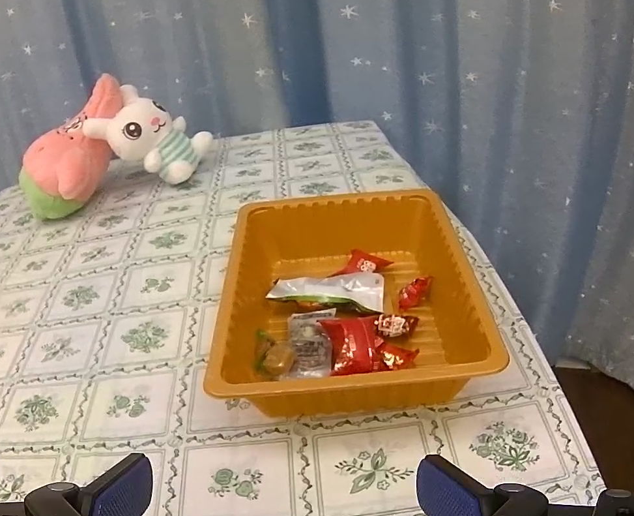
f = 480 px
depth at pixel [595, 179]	939mm.
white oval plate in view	NO.
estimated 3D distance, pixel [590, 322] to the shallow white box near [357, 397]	No shallow white box in this image.
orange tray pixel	[241, 259]
